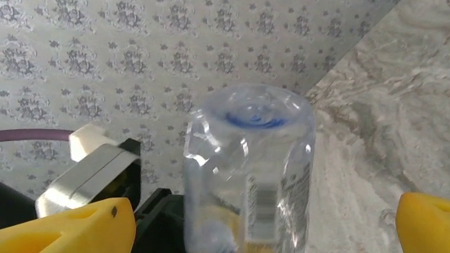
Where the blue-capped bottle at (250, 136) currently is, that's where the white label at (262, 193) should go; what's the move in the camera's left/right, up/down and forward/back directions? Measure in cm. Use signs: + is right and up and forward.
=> -0.4, +2.1, -0.3
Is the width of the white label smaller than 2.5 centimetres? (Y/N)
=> Y.
